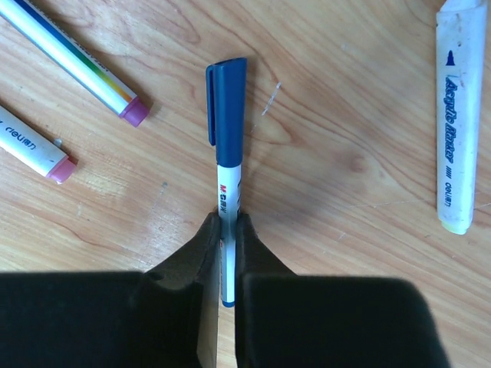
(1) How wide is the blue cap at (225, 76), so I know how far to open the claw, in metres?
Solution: about 0.014 metres
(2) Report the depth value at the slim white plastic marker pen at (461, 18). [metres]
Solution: about 0.088 metres
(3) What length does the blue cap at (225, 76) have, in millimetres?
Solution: about 40 millimetres
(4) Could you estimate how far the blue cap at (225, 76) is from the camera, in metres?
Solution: about 0.101 metres
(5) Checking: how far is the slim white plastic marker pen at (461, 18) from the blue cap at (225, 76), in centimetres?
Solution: about 7.3 centimetres
